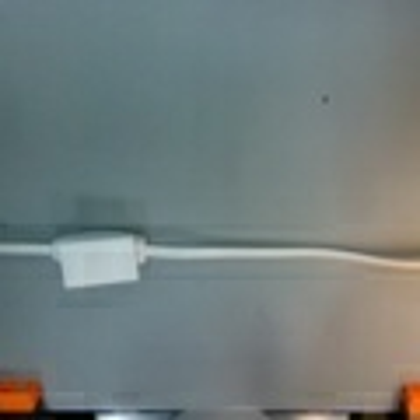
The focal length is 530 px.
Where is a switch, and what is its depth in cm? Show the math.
Position in the image: (96, 257)
Edges: (61, 262), (145, 253)
Size in pixels = √((145 − 61)² + (262 − 253)²) = 84 px
Physical size ≈ 5.0 cm
Distance = focal length × physical size / size in pixels = 530 × 5.0 / 84 = 31.5 cm
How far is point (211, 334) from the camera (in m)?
0.367
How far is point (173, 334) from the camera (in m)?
0.368
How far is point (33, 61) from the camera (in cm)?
31.1
